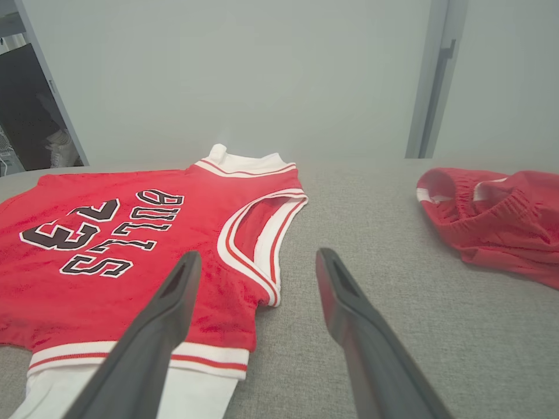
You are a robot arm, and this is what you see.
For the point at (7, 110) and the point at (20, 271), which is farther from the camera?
I'd go with the point at (7, 110).

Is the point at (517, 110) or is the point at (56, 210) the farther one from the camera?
The point at (517, 110).

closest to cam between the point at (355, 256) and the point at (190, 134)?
The point at (355, 256), I think.

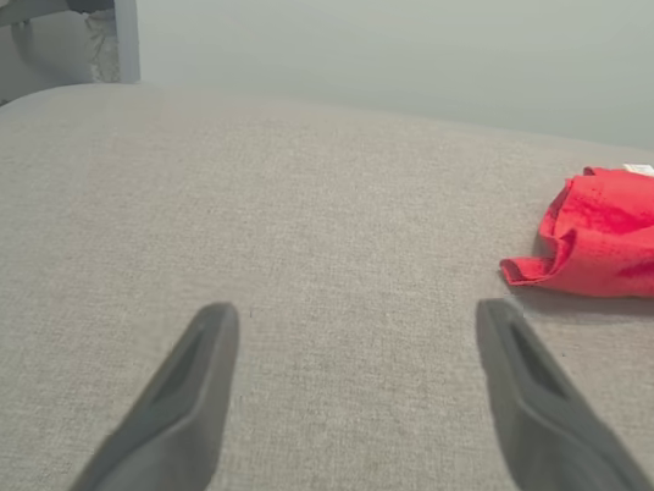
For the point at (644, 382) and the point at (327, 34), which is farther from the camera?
I'd go with the point at (327, 34).

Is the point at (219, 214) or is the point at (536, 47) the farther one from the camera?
The point at (536, 47).

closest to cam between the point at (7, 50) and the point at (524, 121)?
The point at (524, 121), I think.

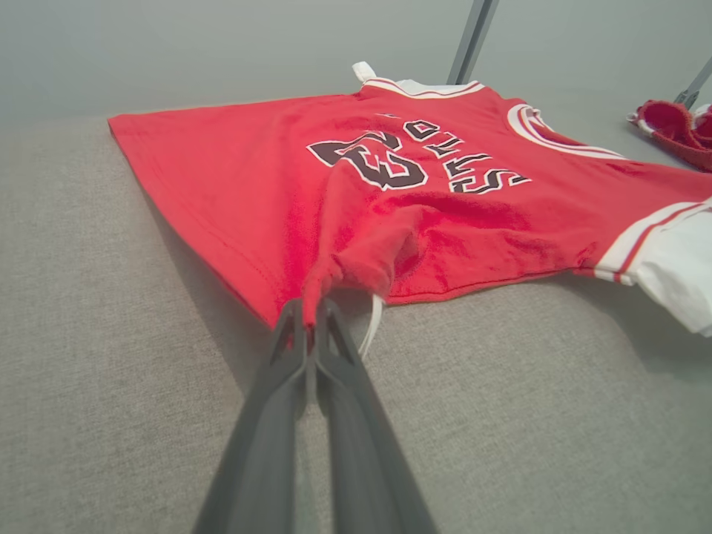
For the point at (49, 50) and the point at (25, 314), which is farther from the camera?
I'd go with the point at (49, 50).

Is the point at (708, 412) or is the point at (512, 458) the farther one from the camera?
The point at (708, 412).

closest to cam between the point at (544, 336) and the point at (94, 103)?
The point at (544, 336), I think.

